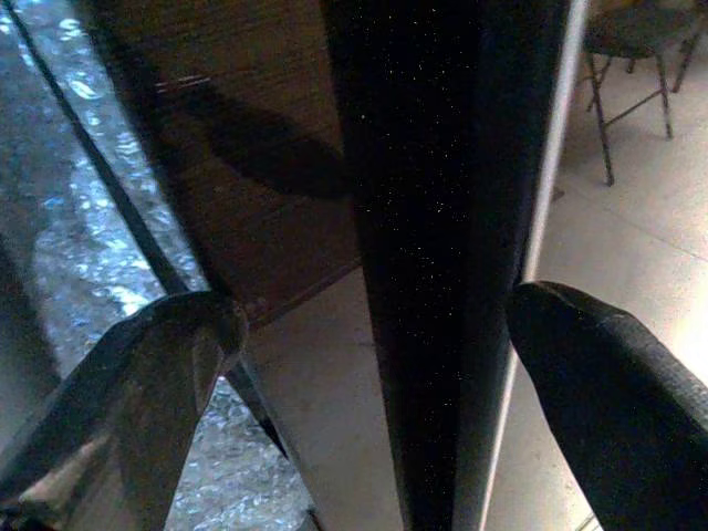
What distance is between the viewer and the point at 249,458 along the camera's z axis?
17.9 centimetres

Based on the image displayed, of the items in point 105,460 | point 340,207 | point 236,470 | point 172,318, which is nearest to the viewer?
point 105,460

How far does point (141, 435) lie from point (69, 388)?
1.2 cm

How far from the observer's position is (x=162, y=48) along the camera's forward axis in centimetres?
7.8

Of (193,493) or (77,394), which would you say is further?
(193,493)

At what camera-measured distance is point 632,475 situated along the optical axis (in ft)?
0.209

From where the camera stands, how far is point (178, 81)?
8.1 cm

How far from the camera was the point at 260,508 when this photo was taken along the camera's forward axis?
20.3cm

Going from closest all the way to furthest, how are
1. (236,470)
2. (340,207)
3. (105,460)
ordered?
1. (105,460)
2. (340,207)
3. (236,470)

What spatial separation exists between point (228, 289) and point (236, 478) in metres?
0.115

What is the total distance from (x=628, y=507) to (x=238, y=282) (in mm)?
89

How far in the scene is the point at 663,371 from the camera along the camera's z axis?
6.2 centimetres

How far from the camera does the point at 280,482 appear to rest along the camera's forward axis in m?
0.192

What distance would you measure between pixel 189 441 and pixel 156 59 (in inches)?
2.63

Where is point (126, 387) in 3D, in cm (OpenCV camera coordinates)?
(-3.1, 1.7, 6.0)

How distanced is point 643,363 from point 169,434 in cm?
7.1

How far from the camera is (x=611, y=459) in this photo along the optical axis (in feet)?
0.222

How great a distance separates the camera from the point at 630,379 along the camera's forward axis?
6.4 cm

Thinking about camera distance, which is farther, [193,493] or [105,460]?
[193,493]

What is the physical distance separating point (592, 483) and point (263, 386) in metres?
0.098

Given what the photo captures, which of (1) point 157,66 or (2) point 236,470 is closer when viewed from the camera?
(1) point 157,66

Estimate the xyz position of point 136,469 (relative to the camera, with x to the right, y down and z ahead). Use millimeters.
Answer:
(-30, 28, 60)

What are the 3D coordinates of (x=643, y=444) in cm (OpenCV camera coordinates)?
(4.0, 2.5, 6.2)
